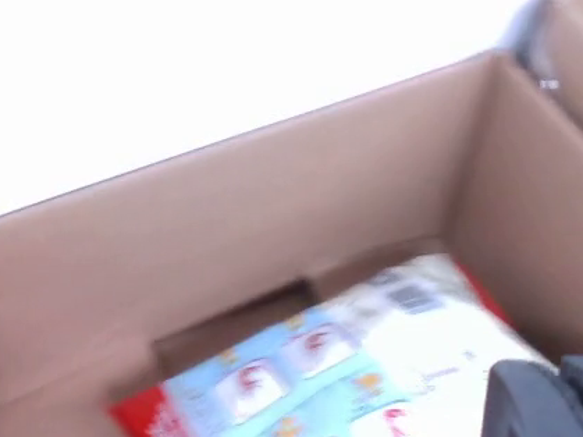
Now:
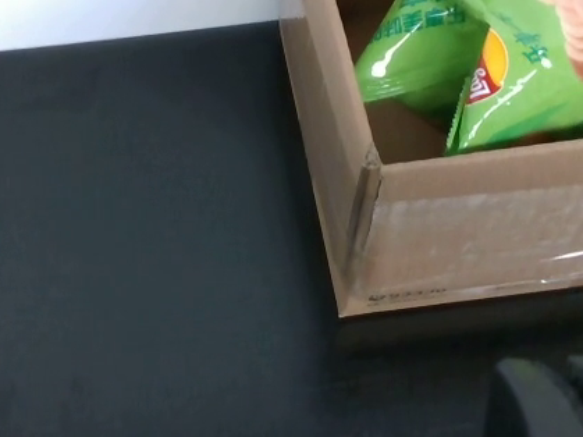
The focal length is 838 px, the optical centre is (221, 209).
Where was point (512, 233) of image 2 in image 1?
out of view
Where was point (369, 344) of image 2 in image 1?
out of view
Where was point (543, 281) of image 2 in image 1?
out of view
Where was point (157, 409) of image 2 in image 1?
out of view
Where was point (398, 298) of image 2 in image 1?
out of view
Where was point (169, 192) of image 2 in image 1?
out of view
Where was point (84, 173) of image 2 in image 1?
out of view
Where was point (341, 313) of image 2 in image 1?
out of view
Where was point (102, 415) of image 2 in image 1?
out of view
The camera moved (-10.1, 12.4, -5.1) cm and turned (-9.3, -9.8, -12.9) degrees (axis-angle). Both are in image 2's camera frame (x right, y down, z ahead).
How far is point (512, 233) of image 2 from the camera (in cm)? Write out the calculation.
Match in image 1: out of view, so can't triangulate
Estimated depth ≈ 36.9 cm
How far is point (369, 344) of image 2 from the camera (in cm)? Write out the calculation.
Match in image 1: out of view, so can't triangulate
Estimated depth ≈ 44.4 cm
